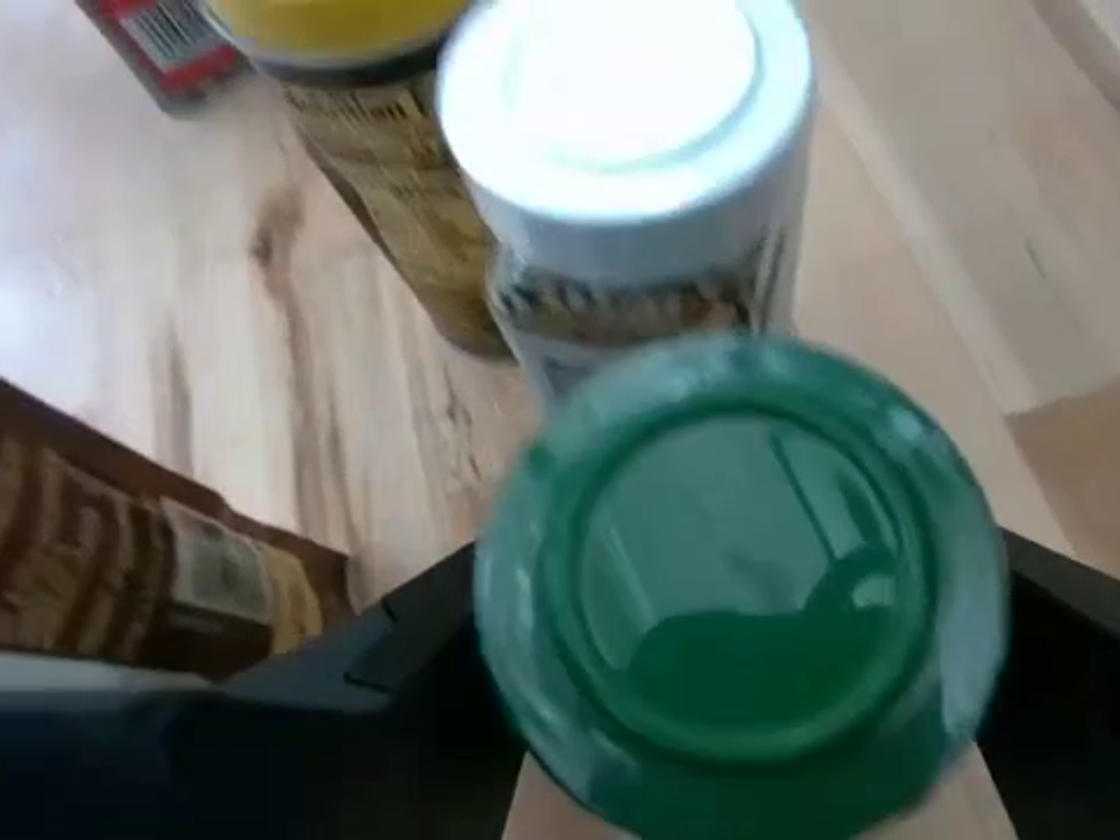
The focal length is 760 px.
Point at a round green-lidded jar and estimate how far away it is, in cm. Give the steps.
Location: (740, 577)
Edges: (474, 585), (1009, 585)
Apparent size = 1009 - 474 = 535 px
Actual size: about 4.8 cm
Depth = focal length * actual size / apparent size = 760 * 4.8 / 535 = 6.8 cm
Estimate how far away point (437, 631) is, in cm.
6.8
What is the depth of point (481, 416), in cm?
19.0
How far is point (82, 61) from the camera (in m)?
0.26
